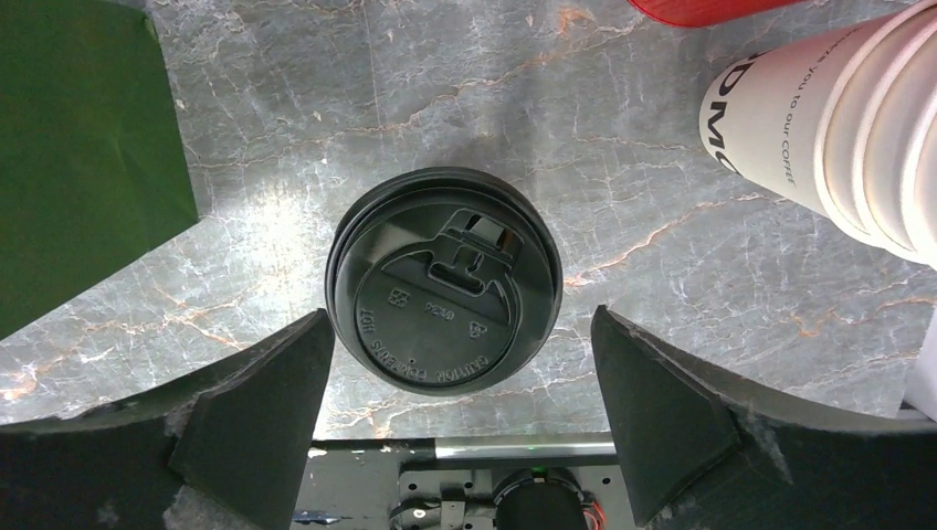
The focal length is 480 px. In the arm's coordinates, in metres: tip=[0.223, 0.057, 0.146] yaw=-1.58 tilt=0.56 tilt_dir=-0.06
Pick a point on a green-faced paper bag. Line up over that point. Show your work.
Green-faced paper bag: at (95, 188)
Going straight down, the gripper lands at: (459, 292)
Gap right in the image ~ -0.149 m
Gap up in the image ~ 0.033 m
Image right, in the arm's axes = (cos(yaw), sin(yaw)) = (cos(-1.58), sin(-1.58)) = (-0.009, -1.000)
Image up, in the arm's axes = (-sin(yaw), cos(yaw)) = (1.000, -0.009)
Move = gap right * image right + gap up * image up = -0.149 * (-0.009, -1.000) + 0.033 * (1.000, -0.009) = (0.034, 0.149) m
New position = tip + move = (0.223, 0.057) + (0.034, 0.149) = (0.257, 0.206) m
Length of the move = sqrt(0.034**2 + 0.149**2) = 0.153 m
Lined up already (within 0.02 m)? 0.153 >= 0.02, so no
